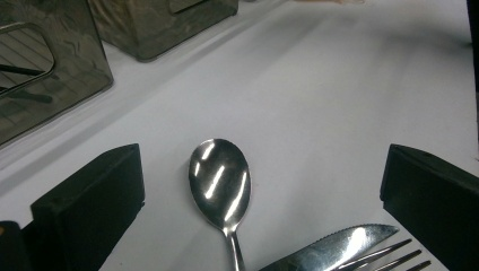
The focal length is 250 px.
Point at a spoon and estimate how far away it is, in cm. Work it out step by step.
Location: (218, 174)
Edges: (197, 204), (246, 204)
Apparent size = 246 − 197 = 49 px
Actual size ≈ 2.7 cm
Depth = focal length × actual size / apparent size = 250 × 2.7 / 49 = 13.8 cm
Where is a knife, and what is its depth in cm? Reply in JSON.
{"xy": [340, 246], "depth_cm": 12.7}
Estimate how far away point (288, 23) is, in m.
0.30
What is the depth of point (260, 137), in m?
0.17
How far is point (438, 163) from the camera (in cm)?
7.1
